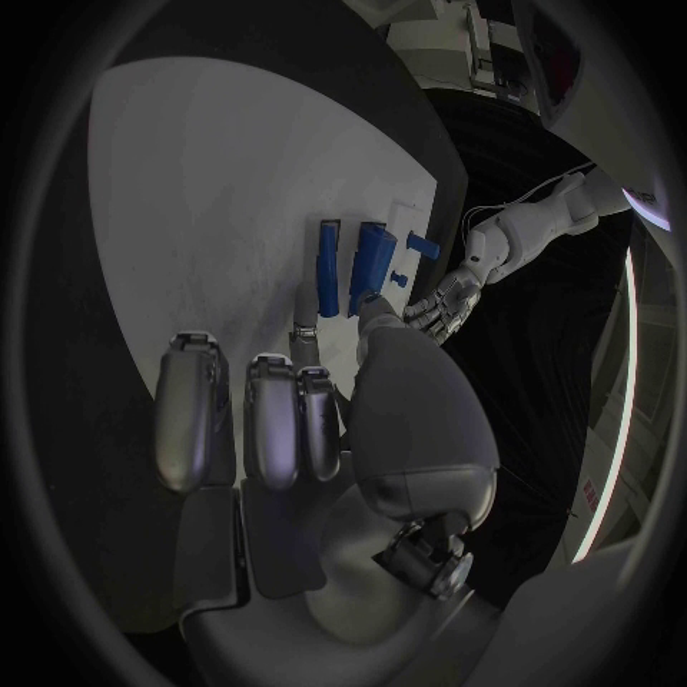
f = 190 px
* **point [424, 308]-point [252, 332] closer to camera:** Point [252, 332].
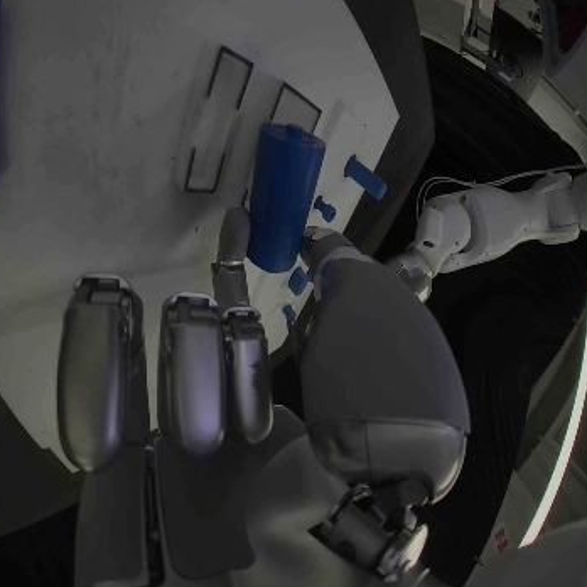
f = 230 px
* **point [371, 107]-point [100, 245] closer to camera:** Point [100, 245].
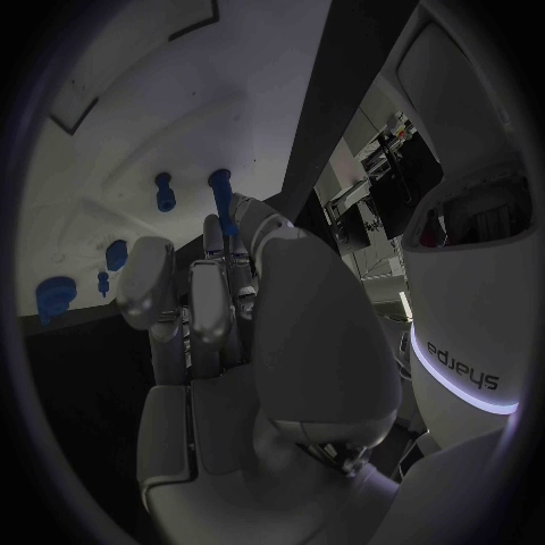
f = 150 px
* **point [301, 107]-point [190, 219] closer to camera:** Point [301, 107].
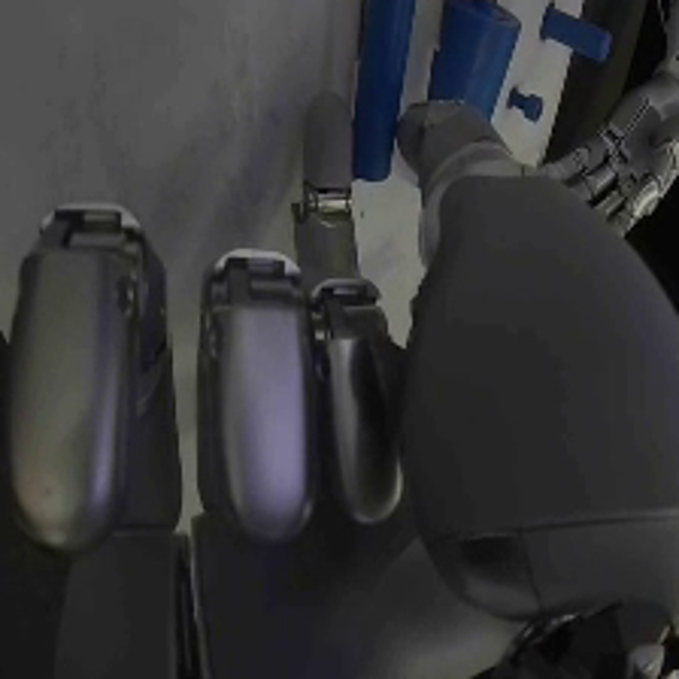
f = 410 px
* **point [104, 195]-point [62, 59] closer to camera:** Point [62, 59].
